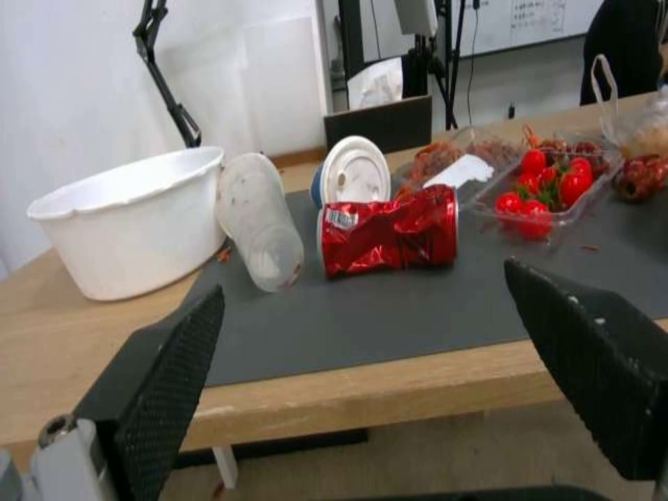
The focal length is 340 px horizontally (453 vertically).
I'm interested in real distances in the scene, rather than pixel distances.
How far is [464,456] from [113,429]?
46.30 inches

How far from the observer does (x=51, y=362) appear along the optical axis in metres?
0.328

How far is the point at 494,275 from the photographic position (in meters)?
0.311

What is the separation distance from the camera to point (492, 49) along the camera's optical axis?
2.424 meters

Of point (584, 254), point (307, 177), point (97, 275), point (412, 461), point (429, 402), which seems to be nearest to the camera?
point (429, 402)

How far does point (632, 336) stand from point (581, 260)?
28.5 centimetres

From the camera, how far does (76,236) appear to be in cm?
35.7

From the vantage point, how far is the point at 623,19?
156.8 centimetres

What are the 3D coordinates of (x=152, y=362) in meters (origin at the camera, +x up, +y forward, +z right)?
(-0.020, 0.082, -0.044)

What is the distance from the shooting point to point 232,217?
1.261 ft

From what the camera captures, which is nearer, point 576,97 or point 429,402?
point 429,402

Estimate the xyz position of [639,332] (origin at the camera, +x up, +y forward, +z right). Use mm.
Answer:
(-13, 74, 68)

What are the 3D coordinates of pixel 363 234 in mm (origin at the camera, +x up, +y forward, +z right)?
(14, 336, 31)

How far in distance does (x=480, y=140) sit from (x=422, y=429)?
0.861 meters

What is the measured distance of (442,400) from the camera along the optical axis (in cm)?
22.7

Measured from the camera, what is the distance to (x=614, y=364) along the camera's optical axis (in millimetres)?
71

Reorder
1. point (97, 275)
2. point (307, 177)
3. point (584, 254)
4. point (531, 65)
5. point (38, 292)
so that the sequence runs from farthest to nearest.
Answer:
point (531, 65)
point (307, 177)
point (38, 292)
point (97, 275)
point (584, 254)

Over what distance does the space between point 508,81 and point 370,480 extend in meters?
2.595

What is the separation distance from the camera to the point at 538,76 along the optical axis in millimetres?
2661

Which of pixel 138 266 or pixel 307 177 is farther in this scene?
pixel 307 177

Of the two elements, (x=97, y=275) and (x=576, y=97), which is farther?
(x=576, y=97)

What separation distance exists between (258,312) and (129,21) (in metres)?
0.729

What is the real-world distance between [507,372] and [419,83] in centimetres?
219.4
